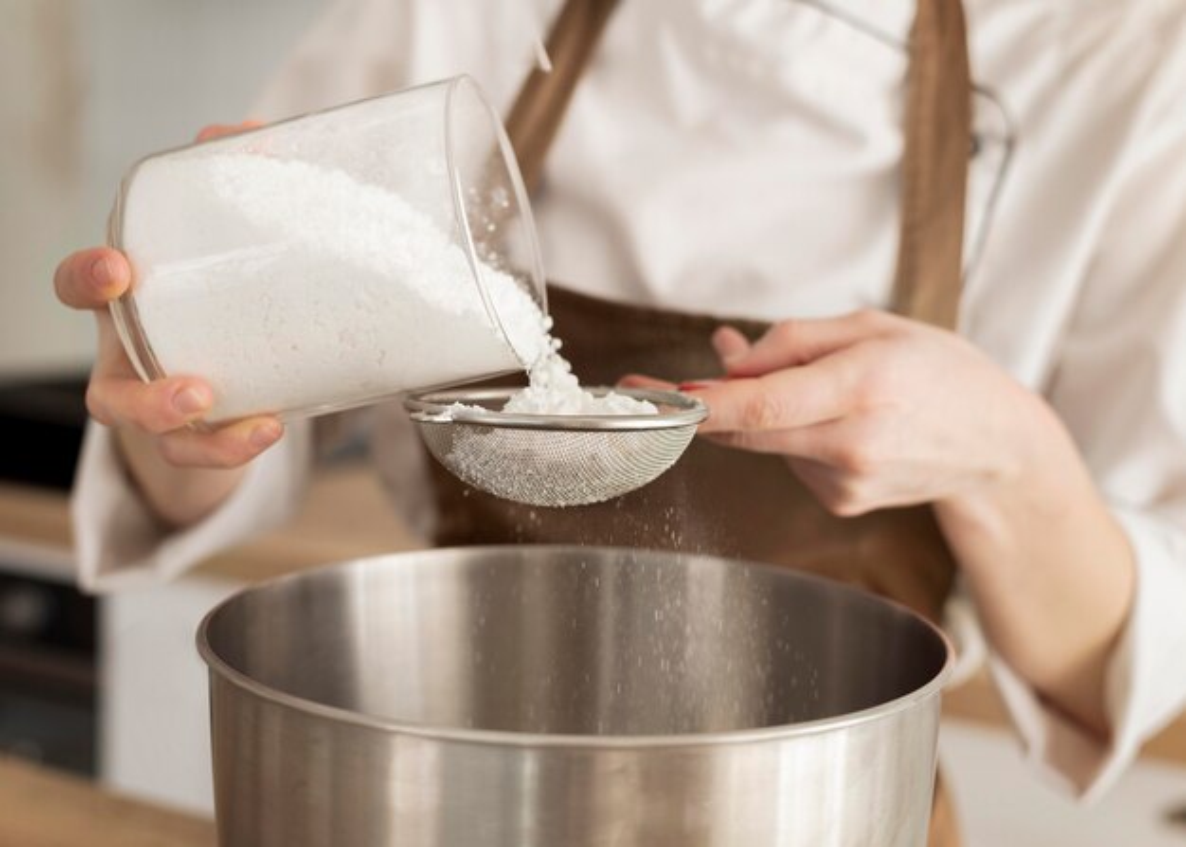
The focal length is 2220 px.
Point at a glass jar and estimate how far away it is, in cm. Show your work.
Position in the image: (334, 254)
Edges: (114, 304), (531, 224)
Apparent span = sqrt((531 - 114)^2 + (304 - 224)^2) = 425 px
Real span: about 12.7 cm
Distance from the camera = focal length * real span / apparent span = 2220 * 12.7 / 425 = 66.3 cm
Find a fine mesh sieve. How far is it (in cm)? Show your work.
Position in the image: (552, 442)
Edges: (427, 442), (684, 446)
Apparent span = sqrt((684 - 427)^2 + (446 - 442)^2) = 257 px
Real span: about 8.0 cm
Distance from the camera = focal length * real span / apparent span = 2220 * 8.0 / 257 = 69.1 cm
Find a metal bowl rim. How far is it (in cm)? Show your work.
Position in the image: (565, 738)
Edges: (201, 658), (940, 686)
Apparent span = sqrt((940 - 201)^2 + (686 - 658)^2) = 740 px
Real span: about 18.7 cm
Distance from the camera = focal length * real span / apparent span = 2220 * 18.7 / 740 = 56.1 cm
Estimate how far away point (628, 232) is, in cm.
91.3
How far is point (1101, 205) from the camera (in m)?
0.868
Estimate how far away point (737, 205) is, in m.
0.905
